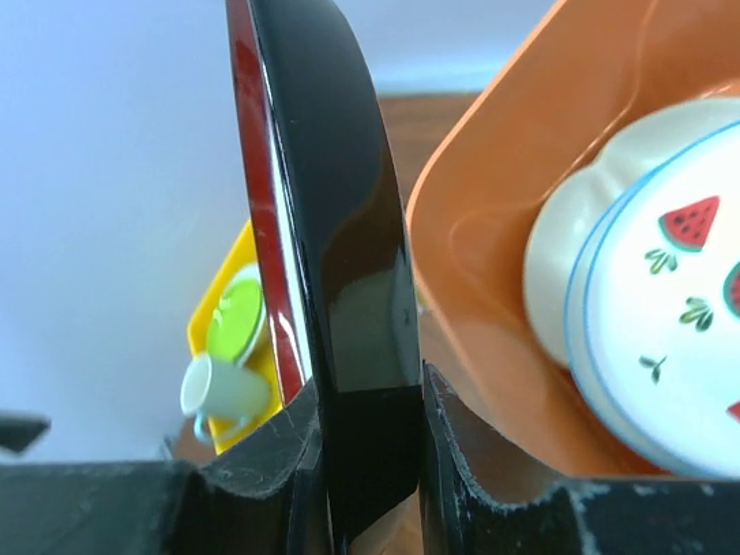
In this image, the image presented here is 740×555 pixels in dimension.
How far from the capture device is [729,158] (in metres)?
0.31

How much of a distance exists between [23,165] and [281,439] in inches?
34.07

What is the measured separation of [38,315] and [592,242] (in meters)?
0.83

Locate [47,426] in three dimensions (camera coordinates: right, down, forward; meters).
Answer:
(-0.272, 0.125, 0.450)

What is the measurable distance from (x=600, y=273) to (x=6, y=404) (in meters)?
0.91

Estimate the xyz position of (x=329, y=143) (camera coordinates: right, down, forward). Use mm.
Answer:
(-7, -25, 101)

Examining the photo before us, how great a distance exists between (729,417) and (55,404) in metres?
0.95

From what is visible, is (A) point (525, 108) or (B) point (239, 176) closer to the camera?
(A) point (525, 108)

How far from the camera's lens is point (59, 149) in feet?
2.63

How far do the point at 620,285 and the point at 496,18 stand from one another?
0.34 meters

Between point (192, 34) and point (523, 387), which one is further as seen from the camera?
point (192, 34)

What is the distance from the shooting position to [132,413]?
955mm

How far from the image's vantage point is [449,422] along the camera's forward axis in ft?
0.33

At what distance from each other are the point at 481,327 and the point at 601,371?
8.1cm

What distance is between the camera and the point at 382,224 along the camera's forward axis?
0.11 metres

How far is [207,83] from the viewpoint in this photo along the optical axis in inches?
34.91

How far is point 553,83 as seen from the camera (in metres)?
0.38

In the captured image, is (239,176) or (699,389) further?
(239,176)

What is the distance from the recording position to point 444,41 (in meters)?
0.64

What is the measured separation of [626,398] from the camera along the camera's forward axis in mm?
298

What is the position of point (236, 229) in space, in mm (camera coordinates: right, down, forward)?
(-237, -84, 966)

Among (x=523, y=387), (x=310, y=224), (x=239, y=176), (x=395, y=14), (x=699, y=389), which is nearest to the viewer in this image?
(x=310, y=224)

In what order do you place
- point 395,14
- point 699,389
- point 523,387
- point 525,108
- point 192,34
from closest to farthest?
point 699,389 → point 523,387 → point 525,108 → point 395,14 → point 192,34
